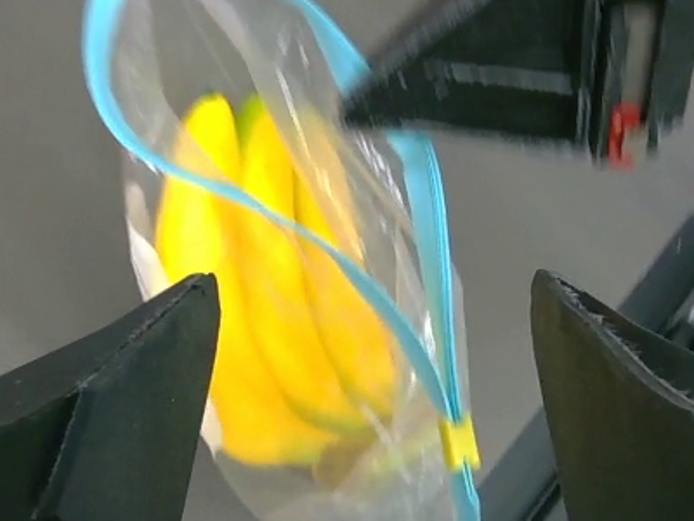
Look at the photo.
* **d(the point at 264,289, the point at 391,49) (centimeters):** 12
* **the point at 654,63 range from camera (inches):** 7
